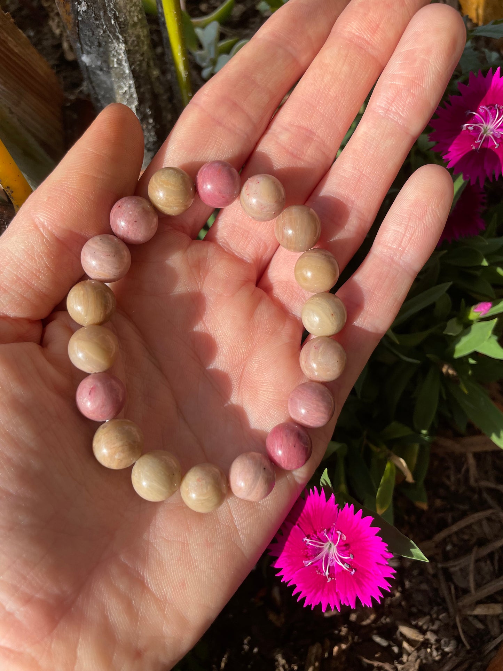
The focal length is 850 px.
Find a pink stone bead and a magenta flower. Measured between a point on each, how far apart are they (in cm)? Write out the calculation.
Pink stone bead: at (289, 445), depth ≈ 18.8 cm
Magenta flower: at (330, 553), depth ≈ 18.2 cm
Difference across the image ≈ 2.4 cm
Depth difference = 18.8 - 18.2 = 0.6 cm
Straight-line distance = √(difference across the image² + depth difference²) = √(2.4² + 0.6²) = 2.5 cm
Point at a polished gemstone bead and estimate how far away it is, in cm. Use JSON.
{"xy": [156, 475], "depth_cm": 18.0}
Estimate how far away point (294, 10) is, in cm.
21.4
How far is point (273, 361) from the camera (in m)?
0.20
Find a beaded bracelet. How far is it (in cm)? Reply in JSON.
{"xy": [104, 343], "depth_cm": 18.3}
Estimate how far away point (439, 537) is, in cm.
22.6
